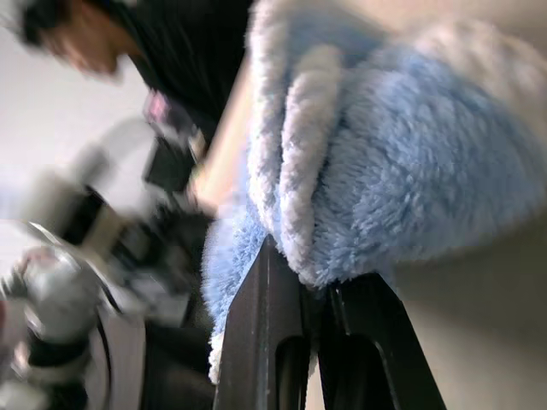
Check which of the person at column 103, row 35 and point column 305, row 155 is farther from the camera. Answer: The person at column 103, row 35 is deeper.
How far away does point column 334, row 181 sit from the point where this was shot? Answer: Estimated at 6.4 centimetres.
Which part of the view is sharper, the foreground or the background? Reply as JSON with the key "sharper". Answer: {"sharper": "foreground"}
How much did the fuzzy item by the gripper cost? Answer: I can't tell its price from a photo.
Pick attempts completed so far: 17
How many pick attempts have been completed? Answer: 17 pick attempts
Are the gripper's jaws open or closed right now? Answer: Nearly closed
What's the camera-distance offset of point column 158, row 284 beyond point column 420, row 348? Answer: It's 20.0 centimetres deeper.
